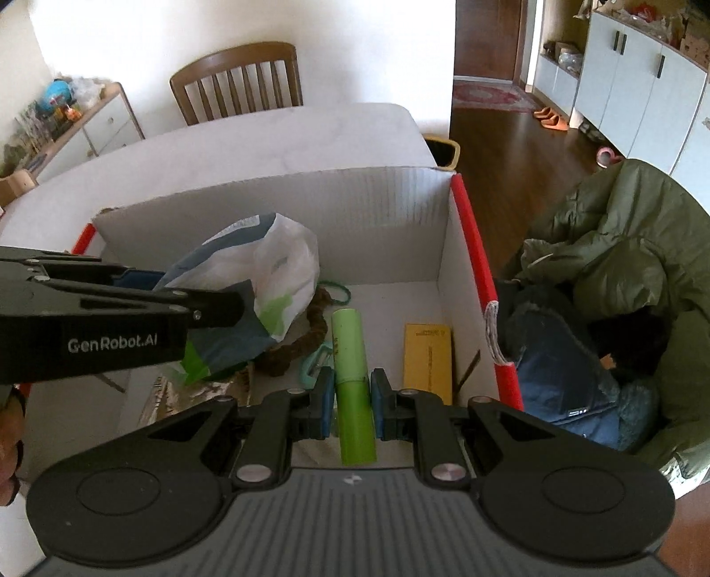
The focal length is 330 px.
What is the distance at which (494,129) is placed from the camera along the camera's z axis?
1.791 m

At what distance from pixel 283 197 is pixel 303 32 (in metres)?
1.071

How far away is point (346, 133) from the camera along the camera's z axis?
1.370 ft

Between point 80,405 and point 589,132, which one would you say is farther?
point 589,132

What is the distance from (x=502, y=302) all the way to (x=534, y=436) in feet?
1.682

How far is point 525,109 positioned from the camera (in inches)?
77.08

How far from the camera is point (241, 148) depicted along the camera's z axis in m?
0.425

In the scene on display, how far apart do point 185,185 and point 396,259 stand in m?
0.321

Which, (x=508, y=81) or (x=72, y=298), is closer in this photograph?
(x=72, y=298)

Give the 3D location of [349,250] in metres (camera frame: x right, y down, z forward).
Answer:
(-0.001, -0.033, 0.239)

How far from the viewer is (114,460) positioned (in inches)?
1.93

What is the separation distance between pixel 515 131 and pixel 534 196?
688mm

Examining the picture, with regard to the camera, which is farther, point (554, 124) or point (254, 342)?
point (554, 124)

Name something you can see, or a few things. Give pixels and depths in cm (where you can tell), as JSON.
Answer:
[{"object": "green tube", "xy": [350, 377], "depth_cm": 13.6}, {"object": "green jacket", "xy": [621, 248], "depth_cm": 38.6}, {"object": "yellow packet", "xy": [428, 360], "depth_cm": 19.6}, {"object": "brown braided cord", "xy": [306, 337]}, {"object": "plastic bag", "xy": [266, 275], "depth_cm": 16.3}]

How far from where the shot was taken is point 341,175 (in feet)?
0.621

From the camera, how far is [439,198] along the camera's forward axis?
0.197 meters

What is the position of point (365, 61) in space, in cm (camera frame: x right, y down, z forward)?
(4.8, -83.1, 96.5)

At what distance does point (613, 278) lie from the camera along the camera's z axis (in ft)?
1.320
